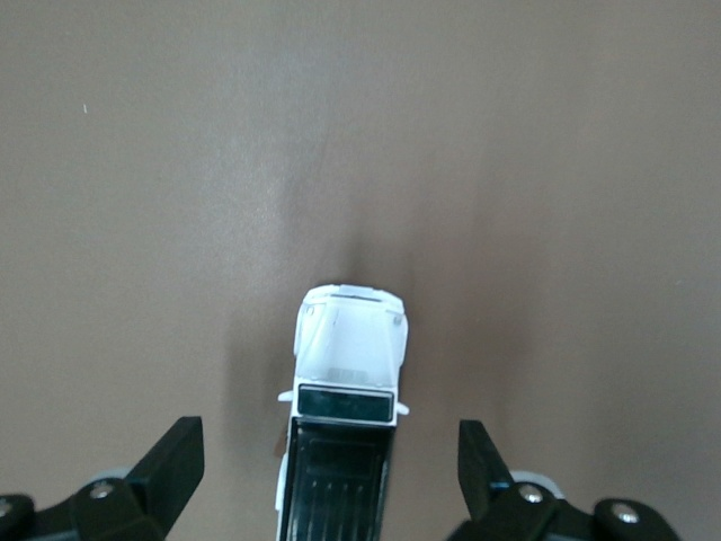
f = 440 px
Can you tell if the spot at pixel (414, 256) is more than 20 in away from the camera?
=> No.
the spot at pixel (309, 499) or the spot at pixel (564, 162) nearer to camera
Tell me briefly.
=> Going with the spot at pixel (309, 499).
Estimate the camera's range to the spot at pixel (21, 156). Use inches. Tell me briefly.
=> Approximately 8.2 in.
Which is farther out, the spot at pixel (659, 493) or the spot at pixel (330, 54)? Tell me briefly.
=> The spot at pixel (659, 493) is deeper.
Camera-to-spot at pixel (549, 106) range? Use inches. Tell me briefly.
=> Estimated at 8.4 in.
how far is the spot at pixel (659, 493) from the spot at pixel (330, 54) in real life
Use inches. Tell me briefly.
=> Around 11.4 in, point to point.
